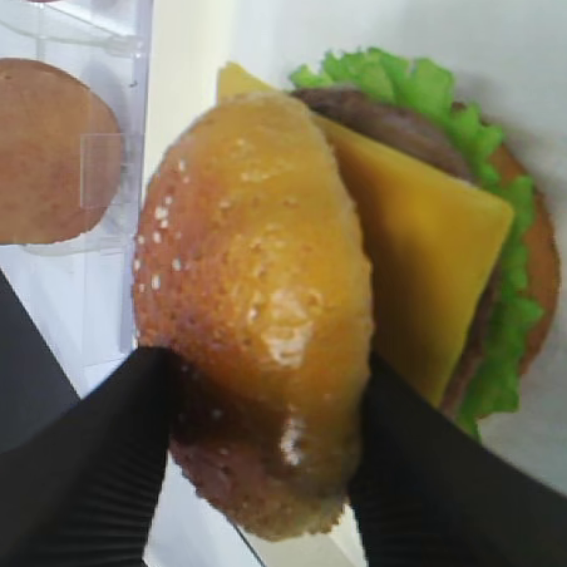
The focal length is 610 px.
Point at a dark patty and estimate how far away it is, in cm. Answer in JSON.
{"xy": [399, 128], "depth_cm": 12.5}
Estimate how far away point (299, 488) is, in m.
0.098
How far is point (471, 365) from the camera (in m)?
0.127
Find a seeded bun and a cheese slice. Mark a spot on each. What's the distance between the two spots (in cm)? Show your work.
Seeded bun: pixel (251, 285), depth ≈ 9.4 cm
Cheese slice: pixel (434, 230), depth ≈ 11.3 cm
Gap in the image plane ≈ 3.5 cm
Depth gap = 11.3 − 9.4 = 1.9 cm
Distance = √(gap in the image plane² + depth gap²) = √(3.5² + 1.9²) = 4.0 cm
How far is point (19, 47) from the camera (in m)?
0.482
